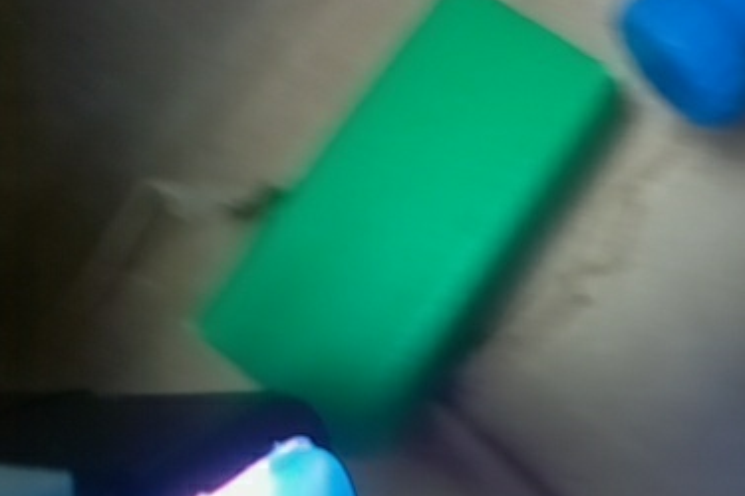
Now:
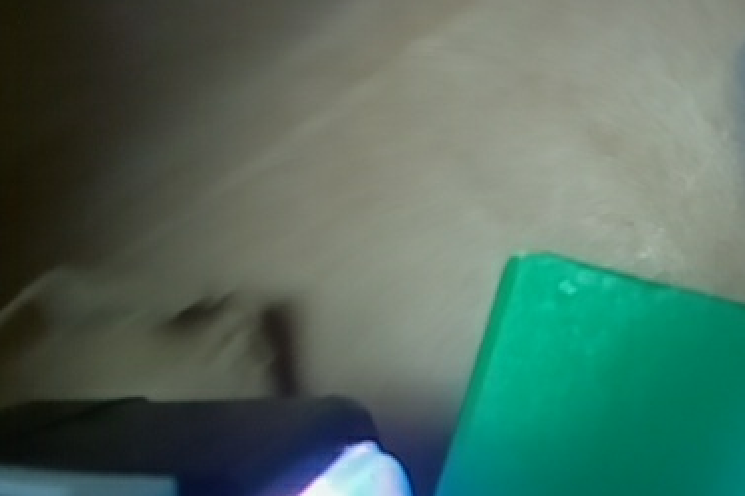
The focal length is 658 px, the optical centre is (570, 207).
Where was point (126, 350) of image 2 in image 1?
[181, 249]
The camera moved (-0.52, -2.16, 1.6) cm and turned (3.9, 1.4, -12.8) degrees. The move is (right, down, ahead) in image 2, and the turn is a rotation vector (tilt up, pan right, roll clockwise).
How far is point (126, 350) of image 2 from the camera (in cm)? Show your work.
Match in image 1: (181, 249)
Lens distortion: too large to triangulate
Estimated depth ≈ 9.2 cm
